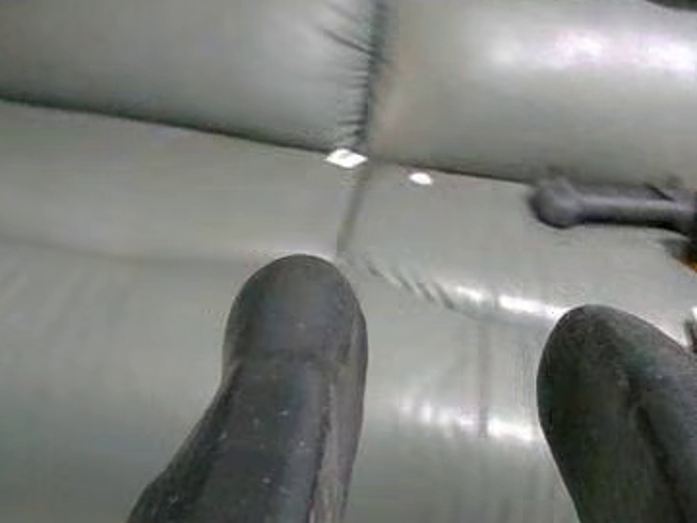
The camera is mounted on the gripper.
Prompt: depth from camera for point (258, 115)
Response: About 0.957 m from the camera.

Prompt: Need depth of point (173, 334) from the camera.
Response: Roughly 0.628 m.

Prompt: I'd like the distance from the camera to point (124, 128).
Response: Depth: 0.940 m.

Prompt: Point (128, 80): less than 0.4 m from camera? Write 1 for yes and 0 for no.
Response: 0

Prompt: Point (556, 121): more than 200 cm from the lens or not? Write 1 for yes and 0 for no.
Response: 0

